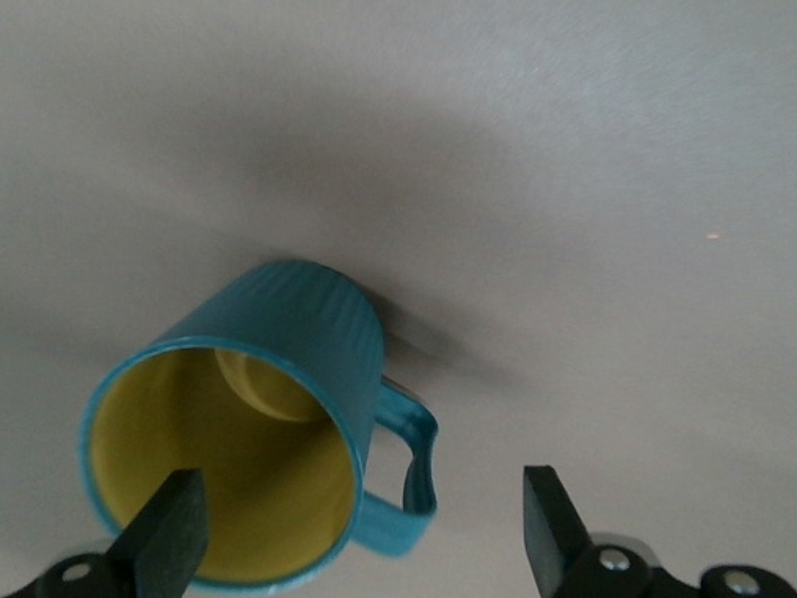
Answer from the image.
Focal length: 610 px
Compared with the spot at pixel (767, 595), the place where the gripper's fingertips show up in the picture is higher.
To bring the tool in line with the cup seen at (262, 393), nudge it left.
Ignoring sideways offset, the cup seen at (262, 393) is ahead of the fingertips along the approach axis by 93 millimeters.
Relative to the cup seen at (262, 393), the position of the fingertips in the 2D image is lower.
